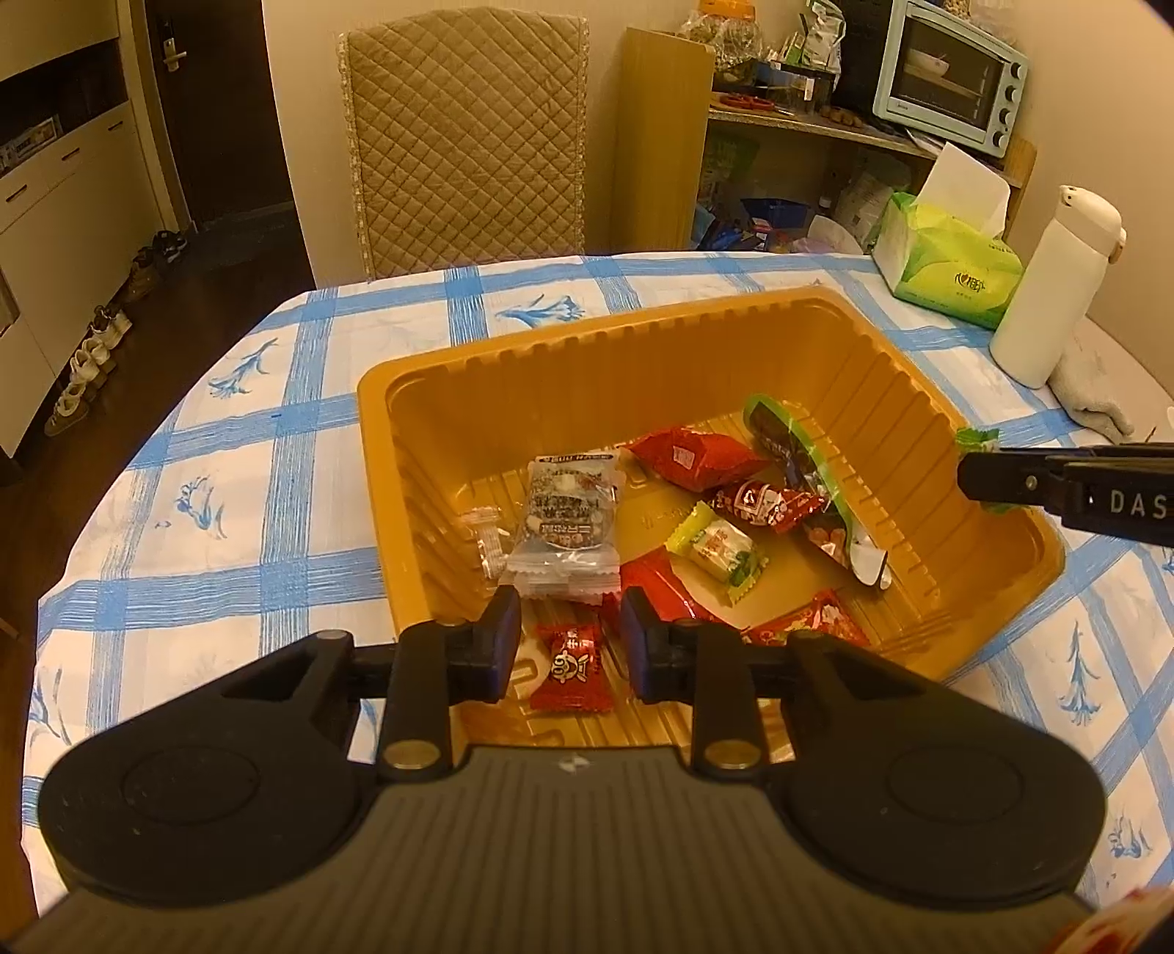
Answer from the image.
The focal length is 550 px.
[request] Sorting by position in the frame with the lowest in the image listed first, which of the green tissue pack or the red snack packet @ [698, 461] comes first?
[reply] the red snack packet
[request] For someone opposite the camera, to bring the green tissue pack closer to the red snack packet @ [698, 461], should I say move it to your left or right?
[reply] right
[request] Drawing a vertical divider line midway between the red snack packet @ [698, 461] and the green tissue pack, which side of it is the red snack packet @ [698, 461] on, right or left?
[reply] left
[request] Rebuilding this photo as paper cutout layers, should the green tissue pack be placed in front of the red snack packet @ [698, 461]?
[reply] no
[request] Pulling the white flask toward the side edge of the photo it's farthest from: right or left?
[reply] left
